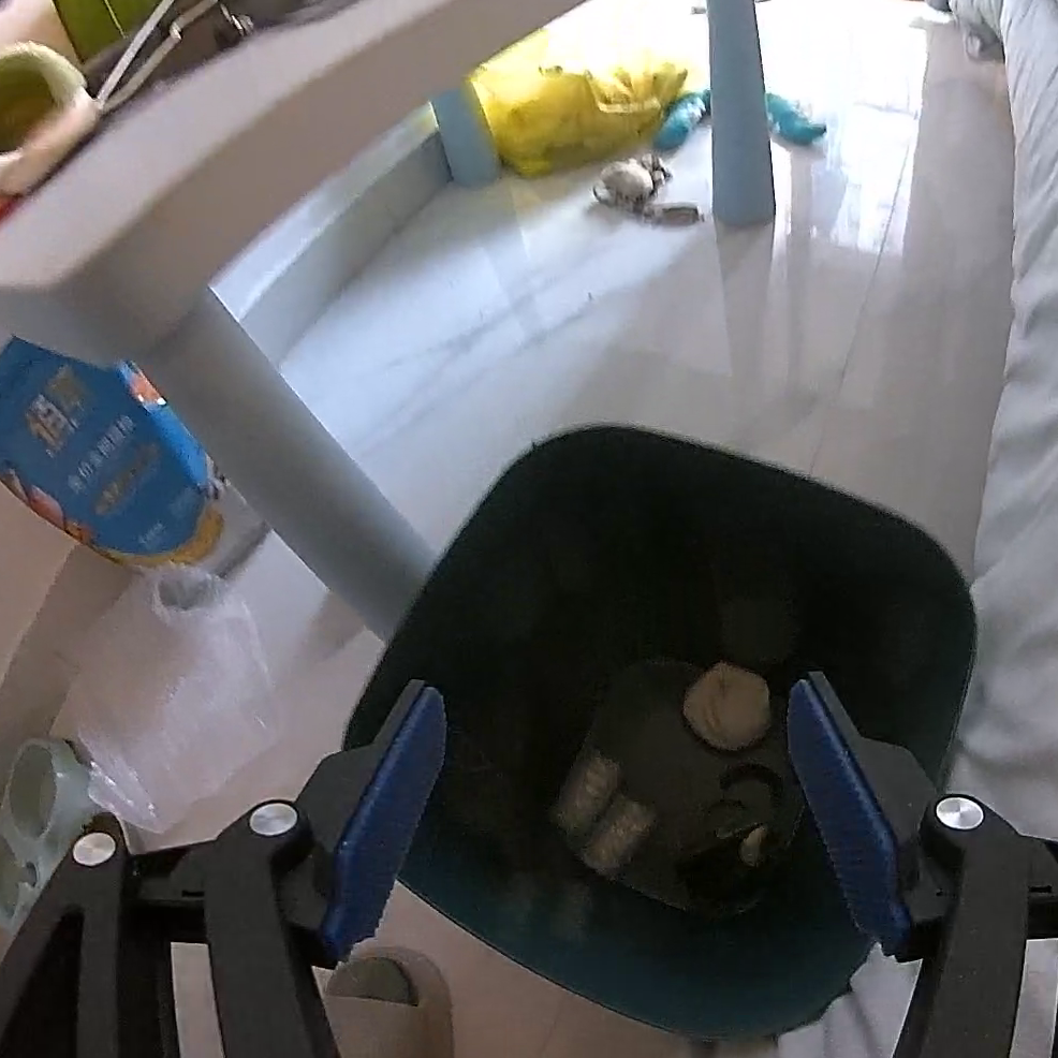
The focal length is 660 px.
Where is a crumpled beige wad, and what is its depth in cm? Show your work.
Position in the image: (724, 703)
Endpoints: (709, 745), (747, 669)
Span in pixels = √((747 - 709)² + (745 - 669)²) = 85 px
Real span ≈ 6.3 cm
Distance = focal length · real span / span in pixels = 660 · 6.3 / 85 = 48.9 cm
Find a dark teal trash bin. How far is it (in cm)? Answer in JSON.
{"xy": [704, 529], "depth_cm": 33.7}
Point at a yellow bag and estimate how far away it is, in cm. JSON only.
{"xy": [573, 102], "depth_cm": 85.2}
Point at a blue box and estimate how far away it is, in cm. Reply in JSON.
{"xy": [79, 465], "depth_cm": 47.0}
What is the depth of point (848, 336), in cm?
68.0
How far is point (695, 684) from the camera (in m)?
0.48
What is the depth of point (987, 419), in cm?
59.9
